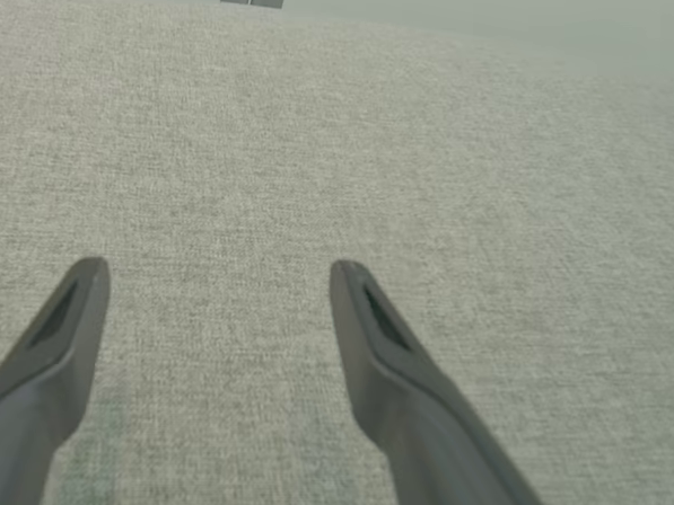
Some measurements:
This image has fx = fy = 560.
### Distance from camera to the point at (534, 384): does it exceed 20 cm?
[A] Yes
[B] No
[B] No

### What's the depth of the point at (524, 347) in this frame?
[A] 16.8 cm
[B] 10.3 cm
[A] 16.8 cm

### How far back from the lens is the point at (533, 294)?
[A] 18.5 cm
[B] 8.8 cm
[A] 18.5 cm

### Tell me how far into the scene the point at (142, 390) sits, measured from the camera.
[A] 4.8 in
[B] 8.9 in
[A] 4.8 in

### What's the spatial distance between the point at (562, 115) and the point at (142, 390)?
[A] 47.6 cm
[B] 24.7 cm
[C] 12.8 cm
[B] 24.7 cm

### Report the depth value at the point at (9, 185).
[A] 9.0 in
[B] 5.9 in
[B] 5.9 in

